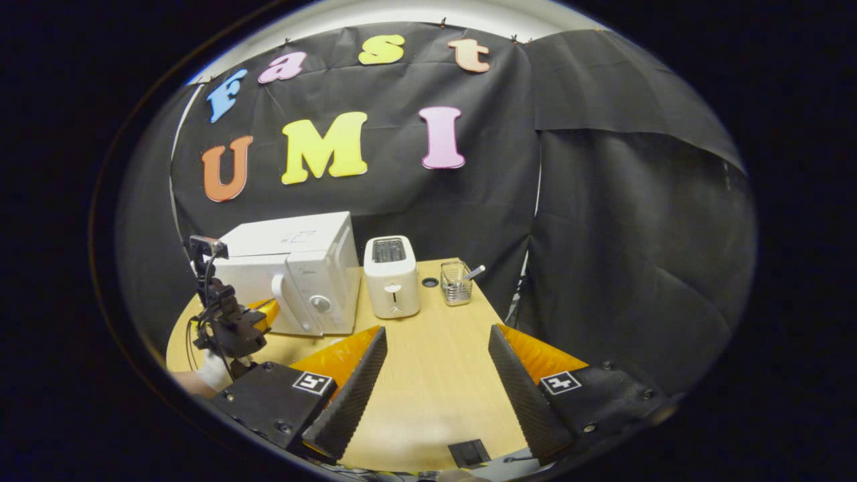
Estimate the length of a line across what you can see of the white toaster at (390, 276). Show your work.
True size ≈ 12.1 cm
Edge pixels: (365, 279), (417, 274)
Size in pixels = √((417 − 365)² + (279 − 274)²) = 52 px
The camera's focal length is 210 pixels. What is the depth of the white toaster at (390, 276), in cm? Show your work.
Distance = focal length × true size / size in pixels = 210 × 12.1 / 52 = 48.9 cm
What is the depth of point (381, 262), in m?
0.499
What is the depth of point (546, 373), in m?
0.072
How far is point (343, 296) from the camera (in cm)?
43.3
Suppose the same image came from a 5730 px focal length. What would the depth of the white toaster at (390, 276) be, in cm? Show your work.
Distance = focal length × true size / size in pixels = 5730 × 12.1 / 52 = 1333.3 cm
